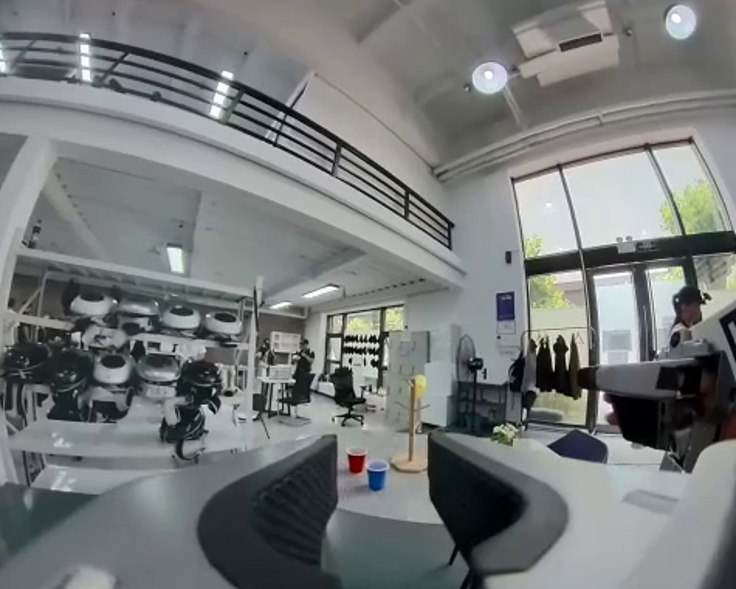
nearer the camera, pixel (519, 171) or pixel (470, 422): Pixel (470, 422).
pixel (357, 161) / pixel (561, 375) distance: 13 feet.
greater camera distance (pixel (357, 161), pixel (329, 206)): Pixel (357, 161).
